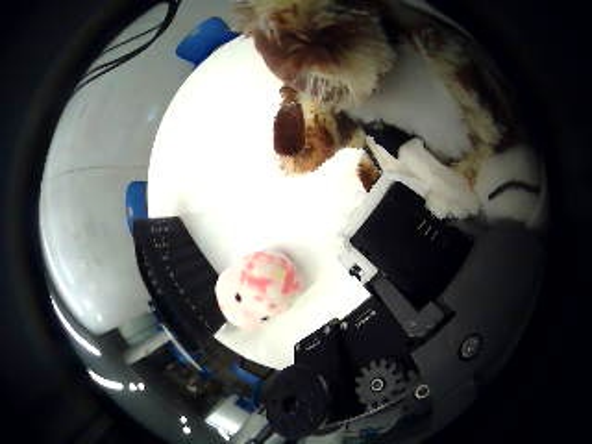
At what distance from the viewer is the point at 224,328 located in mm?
347

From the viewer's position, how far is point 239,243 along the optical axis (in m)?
0.26

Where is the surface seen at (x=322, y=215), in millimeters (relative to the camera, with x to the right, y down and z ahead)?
(40, -4, 189)

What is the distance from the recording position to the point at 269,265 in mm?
162

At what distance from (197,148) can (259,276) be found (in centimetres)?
33.1

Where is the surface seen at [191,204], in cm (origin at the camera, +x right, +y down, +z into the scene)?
(-25.9, -3.6, 30.5)

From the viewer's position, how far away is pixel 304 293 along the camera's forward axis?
0.22 metres

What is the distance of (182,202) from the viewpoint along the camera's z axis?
1.059 ft

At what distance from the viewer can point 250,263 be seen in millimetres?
165

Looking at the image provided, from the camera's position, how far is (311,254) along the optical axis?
203 millimetres

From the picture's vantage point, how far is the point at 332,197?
0.18 m

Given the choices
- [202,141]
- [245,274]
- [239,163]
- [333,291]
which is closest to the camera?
[245,274]

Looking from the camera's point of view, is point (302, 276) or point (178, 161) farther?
point (178, 161)

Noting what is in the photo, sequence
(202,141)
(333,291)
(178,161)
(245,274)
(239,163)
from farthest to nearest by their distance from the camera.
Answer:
(178,161) → (202,141) → (239,163) → (333,291) → (245,274)

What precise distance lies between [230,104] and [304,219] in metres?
0.28

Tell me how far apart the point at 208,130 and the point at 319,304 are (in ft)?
1.39

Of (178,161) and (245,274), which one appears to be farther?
(178,161)

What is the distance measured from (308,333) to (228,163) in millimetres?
369

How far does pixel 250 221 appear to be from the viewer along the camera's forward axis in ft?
0.78

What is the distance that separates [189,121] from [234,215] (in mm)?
328

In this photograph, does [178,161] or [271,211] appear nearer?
[271,211]

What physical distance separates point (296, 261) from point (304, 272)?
0.85 inches

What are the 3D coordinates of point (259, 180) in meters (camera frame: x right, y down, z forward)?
(-0.055, -0.062, 0.219)
